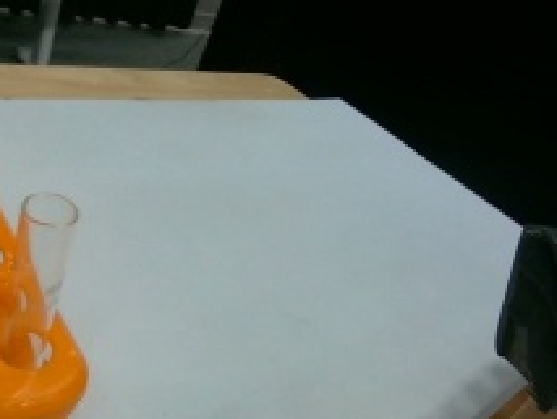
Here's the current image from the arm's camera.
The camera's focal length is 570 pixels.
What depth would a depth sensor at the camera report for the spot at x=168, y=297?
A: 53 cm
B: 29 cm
B
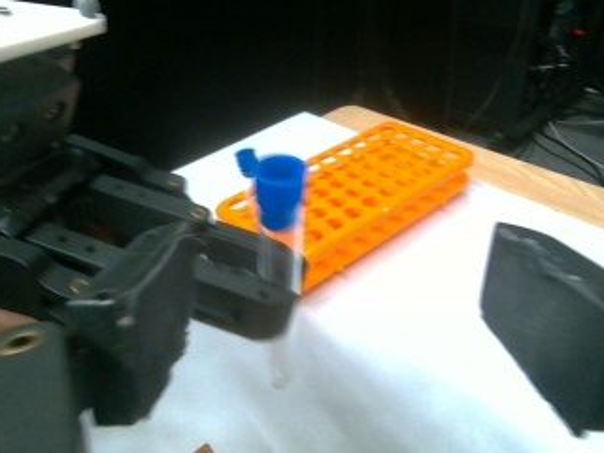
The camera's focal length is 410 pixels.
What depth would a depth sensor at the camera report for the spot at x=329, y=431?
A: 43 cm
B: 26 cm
B
